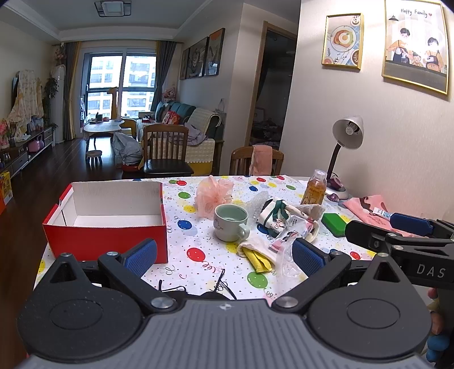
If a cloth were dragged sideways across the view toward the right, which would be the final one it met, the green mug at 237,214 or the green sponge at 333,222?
The green sponge
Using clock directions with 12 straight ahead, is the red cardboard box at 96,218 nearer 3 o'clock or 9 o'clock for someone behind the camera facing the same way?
9 o'clock
